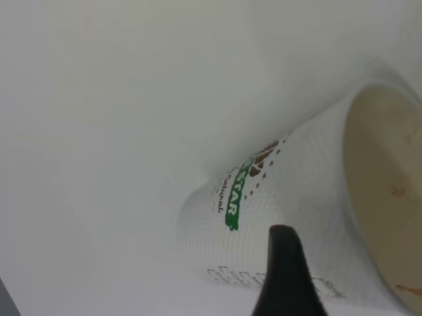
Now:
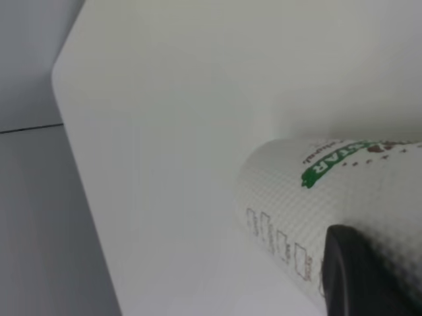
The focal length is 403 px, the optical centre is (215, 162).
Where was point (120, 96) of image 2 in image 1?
[17, 163]
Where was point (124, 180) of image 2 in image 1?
[36, 242]
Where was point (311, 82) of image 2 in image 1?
[180, 123]
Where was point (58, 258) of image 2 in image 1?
out of view
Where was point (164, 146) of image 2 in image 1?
[70, 199]
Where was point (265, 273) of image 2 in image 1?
[183, 286]
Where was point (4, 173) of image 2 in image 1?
out of view
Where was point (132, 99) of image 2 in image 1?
[30, 163]
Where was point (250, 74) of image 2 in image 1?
[133, 124]
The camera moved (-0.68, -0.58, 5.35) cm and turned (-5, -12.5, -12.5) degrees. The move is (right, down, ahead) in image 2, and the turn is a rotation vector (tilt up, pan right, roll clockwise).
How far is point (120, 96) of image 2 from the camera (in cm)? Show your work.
In image 1: (17, 163)
Lens distortion: small
Corrected for the turn = (17, 163) rotated by (5, 12.5, 12.5) degrees = (123, 98)
Shift in x = 123 − 120 = 3 px, too small to triangulate
Depth by eye ≈ 39.9 cm
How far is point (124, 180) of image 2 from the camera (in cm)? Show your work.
In image 1: (36, 242)
Lens distortion: small
Corrected for the turn = (36, 242) rotated by (5, 12.5, 12.5) degrees = (126, 174)
Shift in y = 174 − 180 = -6 px, too small to triangulate
Depth by eye ≈ 43.5 cm
